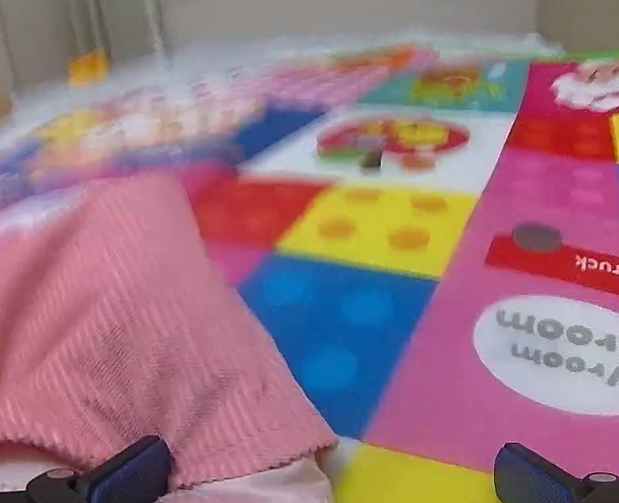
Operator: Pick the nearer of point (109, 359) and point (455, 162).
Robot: point (109, 359)
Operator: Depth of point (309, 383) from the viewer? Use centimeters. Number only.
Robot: 19.0
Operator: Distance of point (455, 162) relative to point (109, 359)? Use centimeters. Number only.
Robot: 29.6
